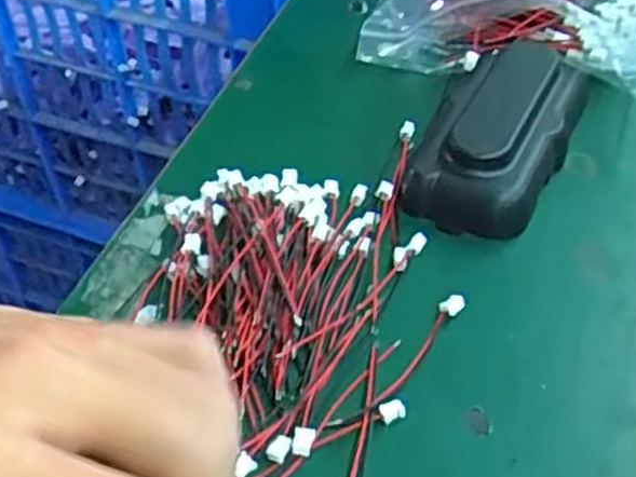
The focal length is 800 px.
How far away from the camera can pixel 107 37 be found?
573 millimetres

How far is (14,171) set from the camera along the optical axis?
2.492 feet

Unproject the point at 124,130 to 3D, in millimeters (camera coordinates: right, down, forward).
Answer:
(-152, -86, 641)

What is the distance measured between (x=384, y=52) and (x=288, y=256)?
13.5 cm

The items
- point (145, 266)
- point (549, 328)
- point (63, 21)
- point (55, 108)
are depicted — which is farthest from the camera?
point (55, 108)

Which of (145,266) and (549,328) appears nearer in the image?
(549,328)

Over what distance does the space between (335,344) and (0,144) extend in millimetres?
550

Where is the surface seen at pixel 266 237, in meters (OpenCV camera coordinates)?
(-0.018, 0.000, 0.288)

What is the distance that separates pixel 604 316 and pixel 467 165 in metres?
0.073

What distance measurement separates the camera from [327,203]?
1.015 ft

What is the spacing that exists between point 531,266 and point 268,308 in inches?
3.82

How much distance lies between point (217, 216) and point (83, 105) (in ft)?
1.250

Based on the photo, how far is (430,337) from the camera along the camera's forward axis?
0.271m

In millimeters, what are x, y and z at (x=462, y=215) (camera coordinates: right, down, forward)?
(54, -9, 300)

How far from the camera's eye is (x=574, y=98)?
334 mm

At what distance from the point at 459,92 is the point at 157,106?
335 millimetres

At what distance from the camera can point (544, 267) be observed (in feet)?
0.949

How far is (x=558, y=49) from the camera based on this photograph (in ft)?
1.114

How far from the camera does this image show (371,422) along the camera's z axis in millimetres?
247

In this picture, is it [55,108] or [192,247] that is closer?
[192,247]

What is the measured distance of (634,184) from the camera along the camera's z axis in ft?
1.043

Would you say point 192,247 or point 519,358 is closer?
point 519,358

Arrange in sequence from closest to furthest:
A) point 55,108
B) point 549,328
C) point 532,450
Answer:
point 532,450 → point 549,328 → point 55,108
